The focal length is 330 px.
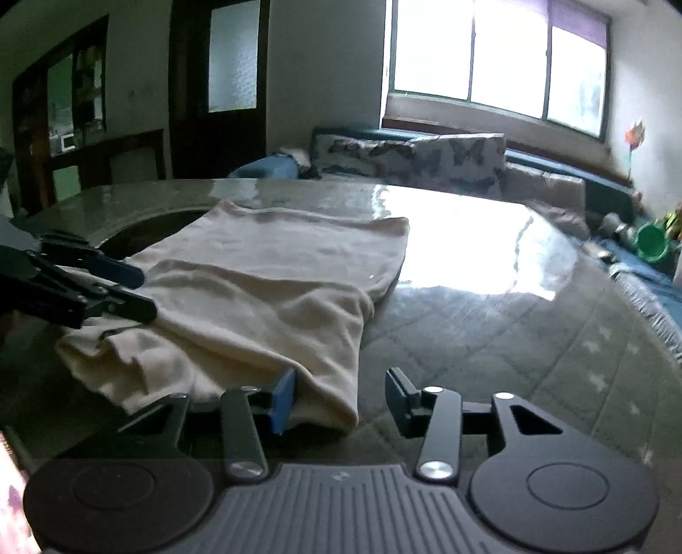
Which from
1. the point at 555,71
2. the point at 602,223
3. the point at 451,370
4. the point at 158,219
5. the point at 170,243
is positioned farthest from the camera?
the point at 555,71

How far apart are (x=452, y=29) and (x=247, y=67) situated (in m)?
1.785

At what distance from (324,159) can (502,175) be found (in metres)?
1.072

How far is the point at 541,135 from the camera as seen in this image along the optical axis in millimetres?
2196

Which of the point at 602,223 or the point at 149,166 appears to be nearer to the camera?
the point at 602,223

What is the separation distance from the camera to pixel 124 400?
149mm

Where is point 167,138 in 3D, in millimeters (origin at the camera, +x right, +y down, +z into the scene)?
(-1400, -1147, 2224)

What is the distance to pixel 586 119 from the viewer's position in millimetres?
2106

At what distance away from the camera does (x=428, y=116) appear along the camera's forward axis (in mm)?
2364

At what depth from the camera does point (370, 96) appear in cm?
189.2

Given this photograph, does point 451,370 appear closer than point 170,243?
Yes

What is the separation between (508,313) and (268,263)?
0.747 feet

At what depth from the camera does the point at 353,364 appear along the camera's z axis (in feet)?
0.603

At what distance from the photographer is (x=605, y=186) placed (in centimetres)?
162.8

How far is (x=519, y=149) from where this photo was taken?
1993 mm

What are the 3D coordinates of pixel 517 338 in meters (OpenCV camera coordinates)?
(0.141, 0.047, 0.231)

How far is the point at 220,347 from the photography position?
0.186m

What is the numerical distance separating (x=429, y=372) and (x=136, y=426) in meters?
0.175

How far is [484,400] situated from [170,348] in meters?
0.195

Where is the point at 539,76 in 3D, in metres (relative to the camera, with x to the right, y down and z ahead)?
(1.735, -1.803, 2.072)

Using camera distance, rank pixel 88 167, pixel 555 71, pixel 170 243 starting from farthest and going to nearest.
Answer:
pixel 88 167 → pixel 555 71 → pixel 170 243

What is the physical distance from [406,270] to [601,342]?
20.8 centimetres

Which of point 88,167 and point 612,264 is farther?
point 88,167
